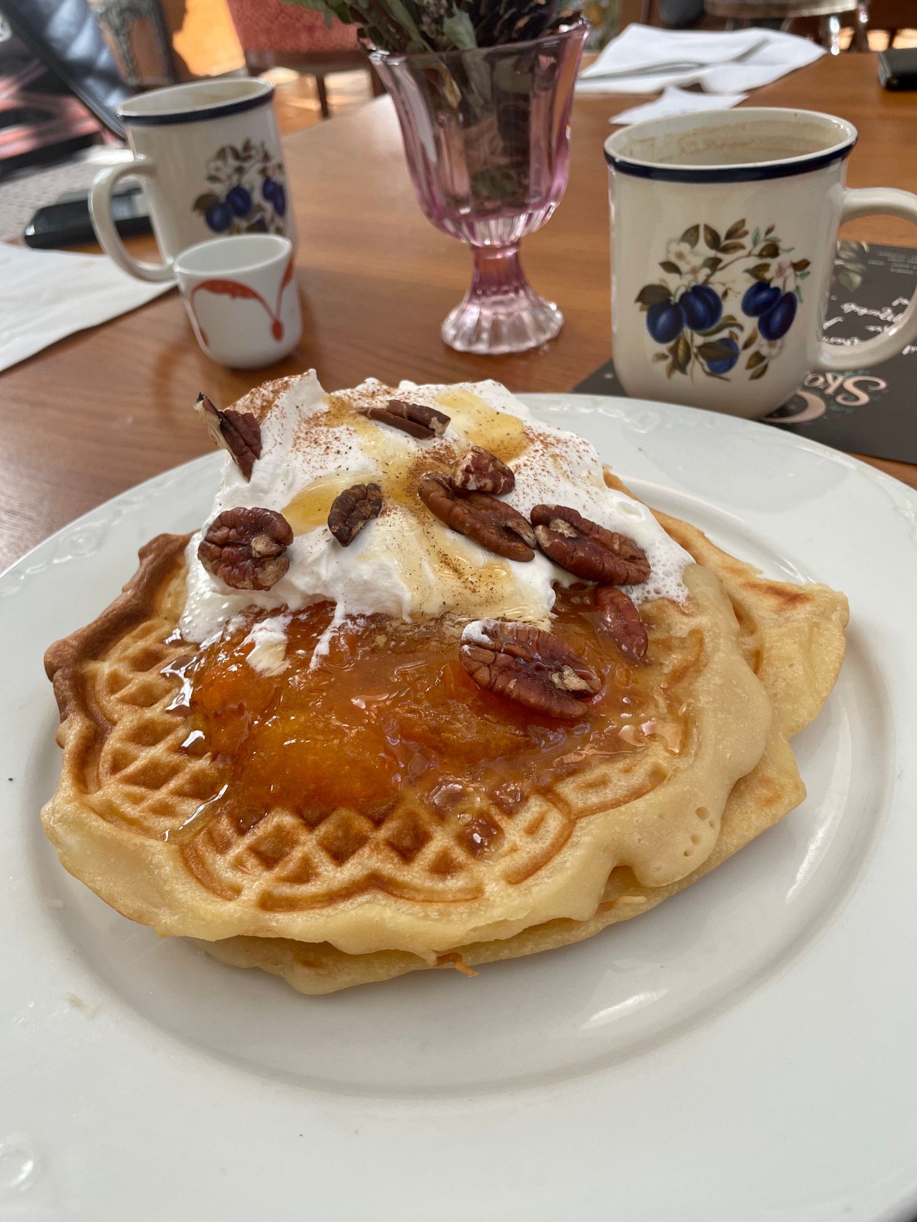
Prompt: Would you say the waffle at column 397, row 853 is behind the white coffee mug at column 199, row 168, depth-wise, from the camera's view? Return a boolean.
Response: false

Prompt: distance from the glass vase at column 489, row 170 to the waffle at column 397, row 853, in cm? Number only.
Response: 27.6

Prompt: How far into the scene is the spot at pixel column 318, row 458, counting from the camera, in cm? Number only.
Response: 34.8

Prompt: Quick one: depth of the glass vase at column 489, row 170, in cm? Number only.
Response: 44.9

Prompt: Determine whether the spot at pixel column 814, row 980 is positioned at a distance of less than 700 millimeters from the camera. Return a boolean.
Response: true

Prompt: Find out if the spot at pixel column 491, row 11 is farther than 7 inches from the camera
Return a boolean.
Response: true

